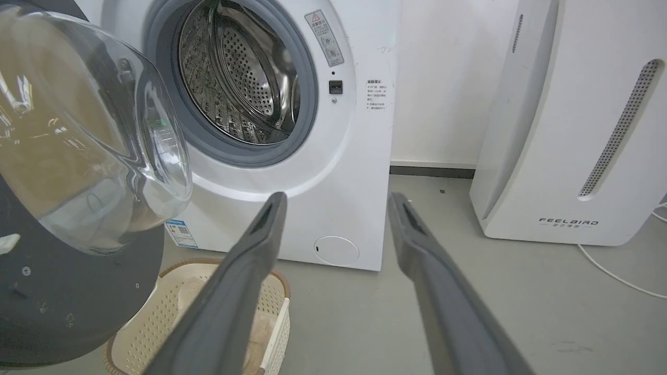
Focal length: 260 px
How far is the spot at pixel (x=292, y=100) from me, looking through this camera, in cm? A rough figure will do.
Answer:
79 centimeters
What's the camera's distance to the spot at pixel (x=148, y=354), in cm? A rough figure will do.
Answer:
48 centimeters
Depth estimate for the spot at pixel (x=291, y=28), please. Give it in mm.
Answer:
390 millimeters
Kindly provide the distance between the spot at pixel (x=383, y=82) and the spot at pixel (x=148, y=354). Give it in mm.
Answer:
659 millimeters
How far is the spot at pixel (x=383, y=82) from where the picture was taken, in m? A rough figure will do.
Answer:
0.39 meters
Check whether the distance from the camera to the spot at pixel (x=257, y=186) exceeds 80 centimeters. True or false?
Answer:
False
